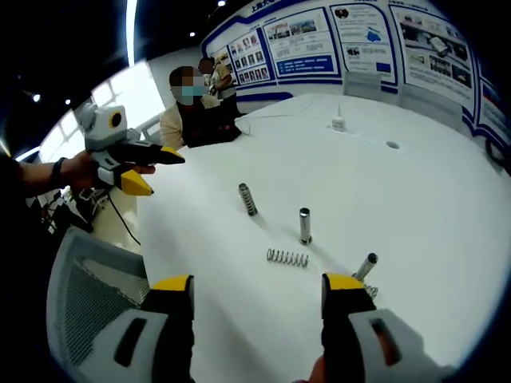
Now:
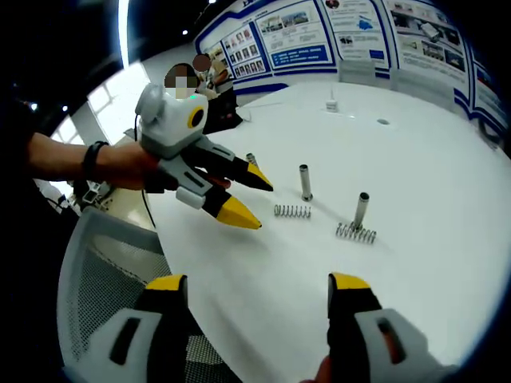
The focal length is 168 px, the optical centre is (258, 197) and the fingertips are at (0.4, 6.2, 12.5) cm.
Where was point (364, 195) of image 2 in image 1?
[372, 258]
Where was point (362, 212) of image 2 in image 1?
[366, 272]
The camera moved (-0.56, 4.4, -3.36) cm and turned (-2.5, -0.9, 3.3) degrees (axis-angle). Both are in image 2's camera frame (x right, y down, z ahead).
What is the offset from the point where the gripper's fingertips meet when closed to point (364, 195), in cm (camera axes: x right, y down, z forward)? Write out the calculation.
Match in image 1: (372, 258)
Lens distortion: too large to triangulate
Estimated depth ≈ 14.9 cm
Right of the camera ≈ 10.9 cm
Down from the camera ≈ -0.2 cm
Offset = (right, down, depth) − fingertips = (10.9, -0.2, 14.9) − (0.4, 6.2, 12.5) = (10.5, -6.4, 2.4) cm
Between the fingers? no
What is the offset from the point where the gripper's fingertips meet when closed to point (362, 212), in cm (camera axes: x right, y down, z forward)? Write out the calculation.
Match in image 1: (366, 272)
Lens distortion: too large to triangulate
Estimated depth ≈ 16.0 cm
Right of the camera ≈ 11.6 cm
Down from the camera ≈ 1.7 cm
Offset = (right, down, depth) − fingertips = (11.6, 1.7, 16.0) − (0.4, 6.2, 12.5) = (11.2, -4.5, 3.5) cm
Between the fingers? no
